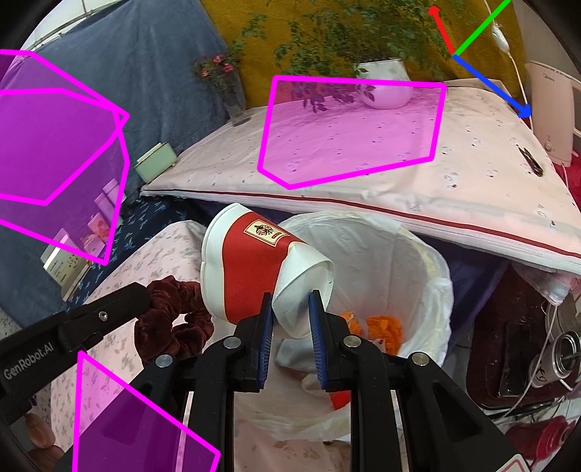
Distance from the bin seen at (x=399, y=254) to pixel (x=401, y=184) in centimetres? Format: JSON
{"result_cm": 8.4}
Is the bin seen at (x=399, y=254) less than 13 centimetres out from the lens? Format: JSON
{"result": false}
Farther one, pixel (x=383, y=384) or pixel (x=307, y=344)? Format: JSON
{"result": "pixel (x=307, y=344)"}
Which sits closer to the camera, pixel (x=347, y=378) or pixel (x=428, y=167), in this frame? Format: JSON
{"result": "pixel (x=347, y=378)"}
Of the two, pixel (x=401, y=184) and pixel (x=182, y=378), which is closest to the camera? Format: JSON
{"result": "pixel (x=182, y=378)"}
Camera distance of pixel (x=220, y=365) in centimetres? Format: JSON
{"result_cm": 6.5}
